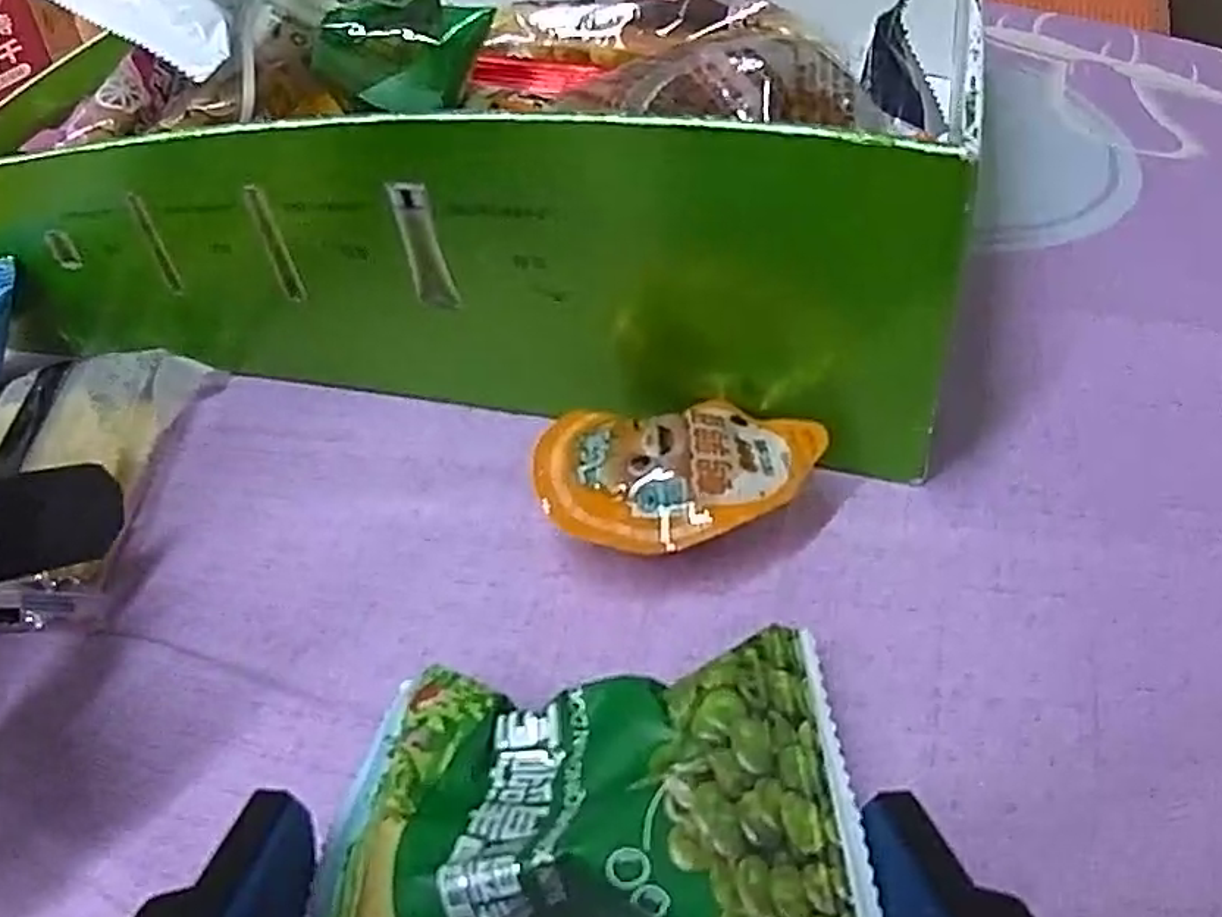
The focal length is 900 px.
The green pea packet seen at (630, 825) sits 4.1in from the camera.
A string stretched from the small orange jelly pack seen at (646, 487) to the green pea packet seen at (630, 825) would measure 2.4in.
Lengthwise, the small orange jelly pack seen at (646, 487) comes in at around 1.8in.
